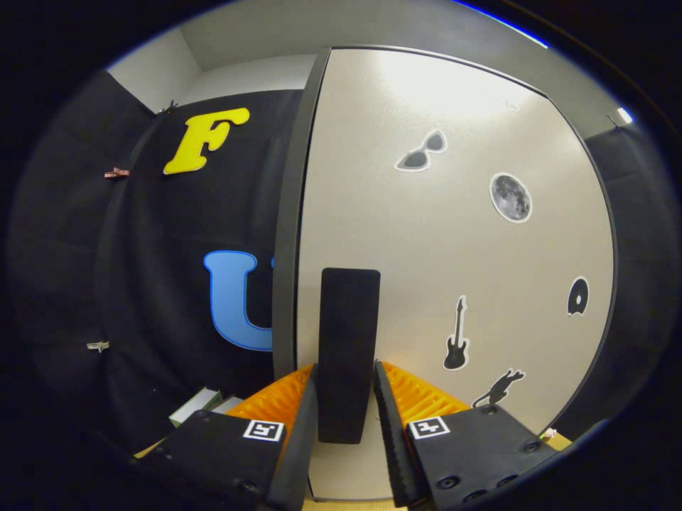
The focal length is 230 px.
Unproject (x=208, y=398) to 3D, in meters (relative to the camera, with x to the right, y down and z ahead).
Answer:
(-0.276, 0.331, 0.330)

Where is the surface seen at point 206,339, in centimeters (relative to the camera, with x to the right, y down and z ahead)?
(-42.2, 29.5, 59.4)

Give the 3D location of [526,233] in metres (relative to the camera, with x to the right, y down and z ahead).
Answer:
(0.152, -0.023, 0.146)

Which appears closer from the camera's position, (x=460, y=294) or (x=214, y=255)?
(x=460, y=294)

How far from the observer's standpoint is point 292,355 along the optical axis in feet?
0.482

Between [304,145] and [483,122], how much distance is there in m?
0.173

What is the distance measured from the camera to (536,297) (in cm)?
14.0

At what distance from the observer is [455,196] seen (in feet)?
0.503

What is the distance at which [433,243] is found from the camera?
152 mm

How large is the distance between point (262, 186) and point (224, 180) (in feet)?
0.514

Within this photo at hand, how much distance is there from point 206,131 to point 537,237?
106.2 centimetres

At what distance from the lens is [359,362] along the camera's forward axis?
4.38 inches

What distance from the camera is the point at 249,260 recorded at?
0.637 metres

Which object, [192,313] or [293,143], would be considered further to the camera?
[192,313]

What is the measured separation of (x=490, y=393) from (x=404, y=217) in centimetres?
19.0

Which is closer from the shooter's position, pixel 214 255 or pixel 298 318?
pixel 298 318

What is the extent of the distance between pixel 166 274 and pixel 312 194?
2.621 ft

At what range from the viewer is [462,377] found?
5.53 inches

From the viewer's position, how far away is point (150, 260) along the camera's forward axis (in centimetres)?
67.2

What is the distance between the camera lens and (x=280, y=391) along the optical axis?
0.313 feet

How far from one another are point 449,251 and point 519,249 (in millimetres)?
66
